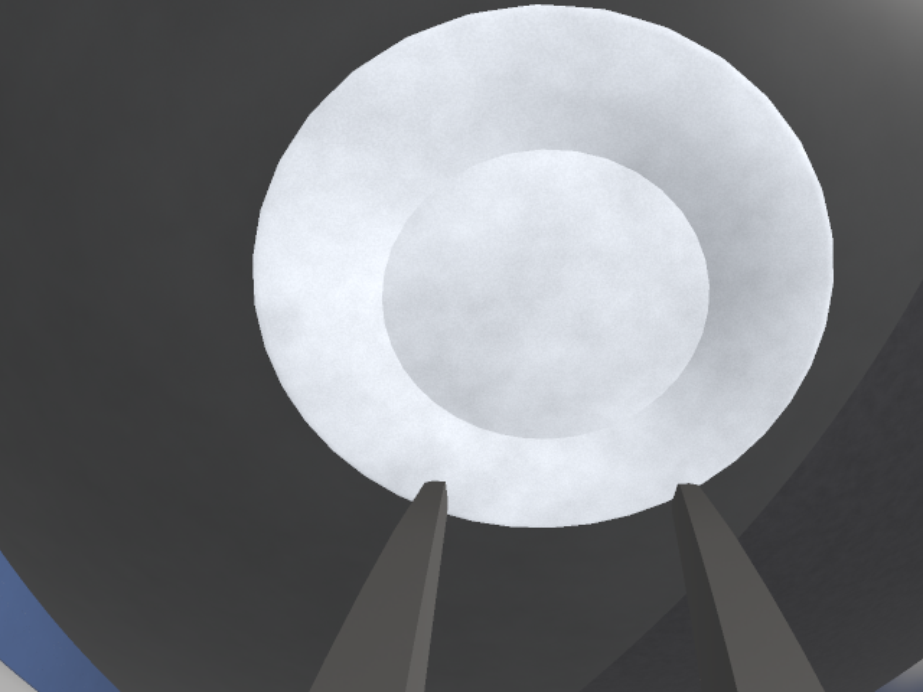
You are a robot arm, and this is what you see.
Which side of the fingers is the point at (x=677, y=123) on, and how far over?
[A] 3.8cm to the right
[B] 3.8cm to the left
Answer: A
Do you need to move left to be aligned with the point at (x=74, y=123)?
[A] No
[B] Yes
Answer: B
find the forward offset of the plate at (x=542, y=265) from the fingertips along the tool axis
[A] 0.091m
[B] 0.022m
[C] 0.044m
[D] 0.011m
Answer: A
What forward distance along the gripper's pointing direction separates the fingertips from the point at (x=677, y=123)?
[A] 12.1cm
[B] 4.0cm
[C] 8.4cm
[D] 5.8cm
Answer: C
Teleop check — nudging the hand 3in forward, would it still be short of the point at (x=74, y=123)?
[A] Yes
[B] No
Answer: A
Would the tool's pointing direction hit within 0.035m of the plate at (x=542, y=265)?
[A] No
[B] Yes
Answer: B
